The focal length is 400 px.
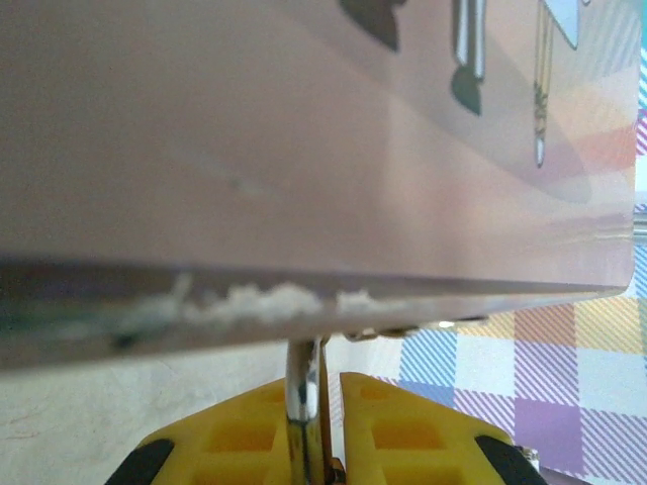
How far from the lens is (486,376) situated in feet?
2.06

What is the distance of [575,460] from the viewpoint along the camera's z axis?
557 mm

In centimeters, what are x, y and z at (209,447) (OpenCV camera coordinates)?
(-1.7, 3.1, 6.1)

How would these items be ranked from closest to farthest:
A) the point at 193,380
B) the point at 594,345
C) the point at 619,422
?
1. the point at 193,380
2. the point at 619,422
3. the point at 594,345

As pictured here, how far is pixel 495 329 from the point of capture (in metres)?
0.65

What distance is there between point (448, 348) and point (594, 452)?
0.24m

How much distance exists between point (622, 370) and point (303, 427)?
711mm

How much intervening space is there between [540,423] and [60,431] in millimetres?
647

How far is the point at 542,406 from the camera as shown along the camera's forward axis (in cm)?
59.3

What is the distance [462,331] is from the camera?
26.13 inches

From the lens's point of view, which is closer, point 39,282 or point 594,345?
point 39,282

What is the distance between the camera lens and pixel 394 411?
0.07 m

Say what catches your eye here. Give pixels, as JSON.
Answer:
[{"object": "shackle", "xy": [303, 389]}]

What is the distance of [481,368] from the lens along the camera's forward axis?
635 mm

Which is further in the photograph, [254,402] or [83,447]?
[83,447]

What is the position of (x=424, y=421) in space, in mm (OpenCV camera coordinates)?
(18, 30, 67)

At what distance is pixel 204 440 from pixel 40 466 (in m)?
0.11

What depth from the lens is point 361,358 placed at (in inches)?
27.06
